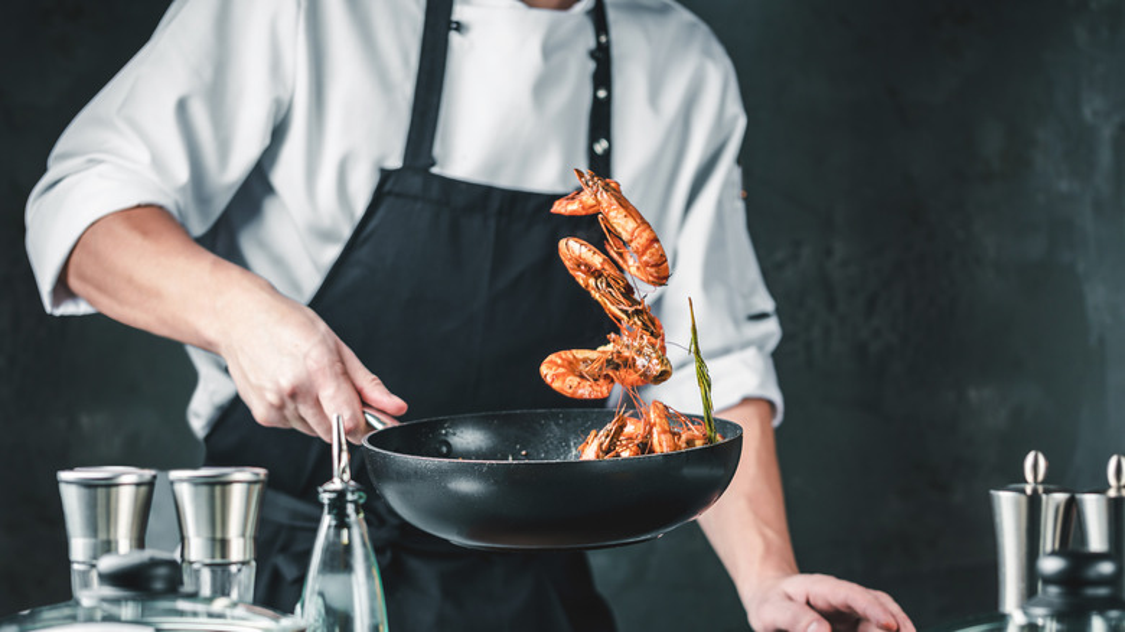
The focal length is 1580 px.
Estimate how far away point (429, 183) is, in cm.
152.5
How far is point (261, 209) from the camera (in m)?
1.530
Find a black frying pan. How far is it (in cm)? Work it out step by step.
Position in the image: (540, 479)
Endpoints: (369, 471), (724, 488)
Size in the image = sqrt((724 - 369)^2 + (488 - 471)^2) = 355 px
Physical size ≈ 22.7 cm
Distance = focal length * physical size / size in the image = 1580 * 22.7 / 355 = 101.0 cm
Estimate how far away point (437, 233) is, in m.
1.531
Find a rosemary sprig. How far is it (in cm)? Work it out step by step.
Position in the image: (703, 378)
Endpoints: (688, 297), (713, 442)
Size in the image = sqrt((713 - 688)^2 + (442 - 297)^2) = 147 px
Physical size ≈ 11.0 cm
Distance = focal length * physical size / size in the image = 1580 * 11.0 / 147 = 118.2 cm
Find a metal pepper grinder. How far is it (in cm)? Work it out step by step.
Position in the image: (1029, 530)
Endpoints: (1008, 613), (1044, 458)
Size in the image = sqrt((1044 - 1008)^2 + (613 - 458)^2) = 159 px
Physical size ≈ 11.3 cm
Distance = focal length * physical size / size in the image = 1580 * 11.3 / 159 = 112.3 cm
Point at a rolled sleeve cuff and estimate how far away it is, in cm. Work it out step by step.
Position in the image: (72, 222)
Endpoints: (36, 283), (118, 173)
Size in the image = sqrt((118 - 36)^2 + (283 - 173)^2) = 137 px
Physical size ≈ 11.7 cm
Distance = focal length * physical size / size in the image = 1580 * 11.7 / 137 = 134.9 cm
